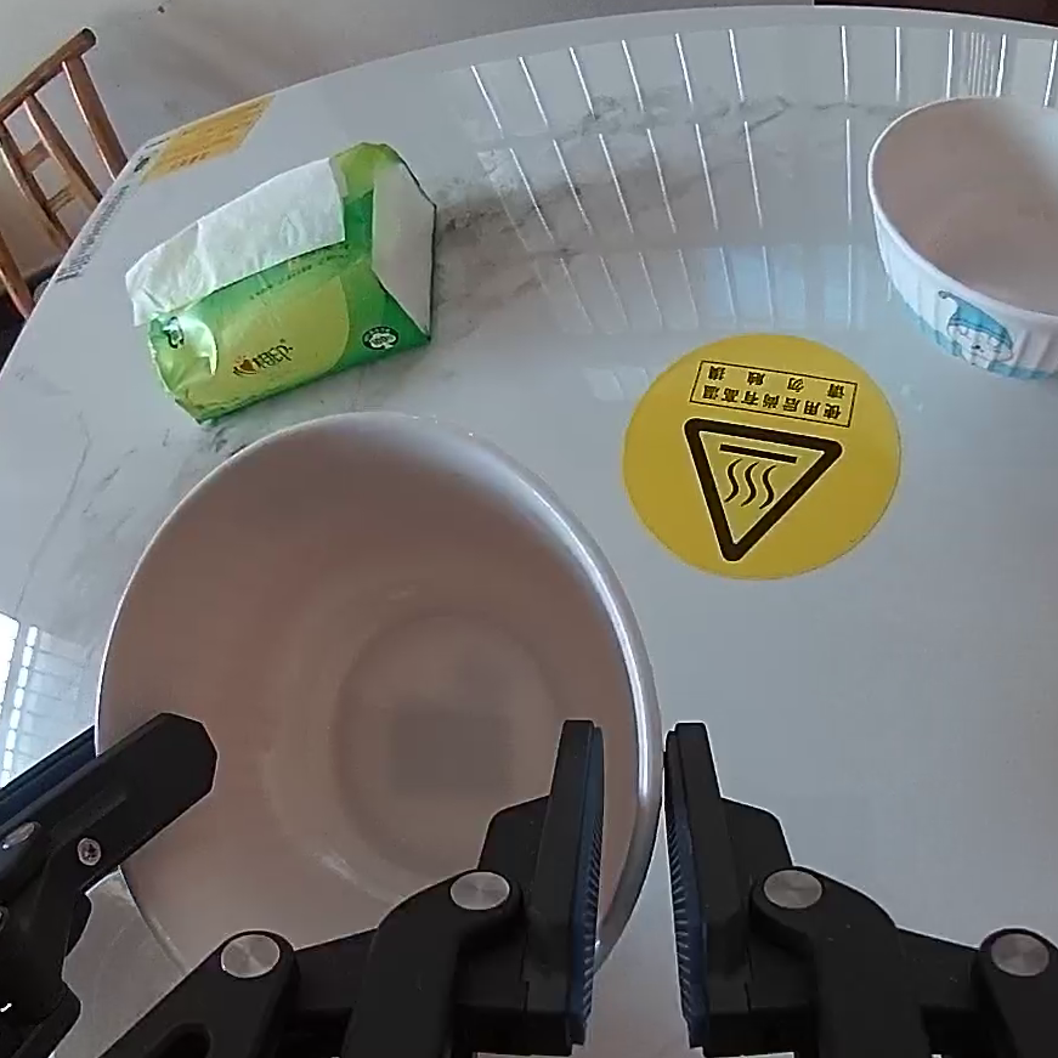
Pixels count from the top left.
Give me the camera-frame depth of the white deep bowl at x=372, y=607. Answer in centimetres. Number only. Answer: 15.1
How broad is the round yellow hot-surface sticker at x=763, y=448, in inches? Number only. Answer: 3.9
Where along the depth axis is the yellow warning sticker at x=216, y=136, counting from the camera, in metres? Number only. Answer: 0.478
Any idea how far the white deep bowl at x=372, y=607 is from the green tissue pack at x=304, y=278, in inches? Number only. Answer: 7.3
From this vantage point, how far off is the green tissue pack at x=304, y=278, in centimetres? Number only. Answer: 26.8
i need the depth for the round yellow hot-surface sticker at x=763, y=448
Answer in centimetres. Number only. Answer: 25.9
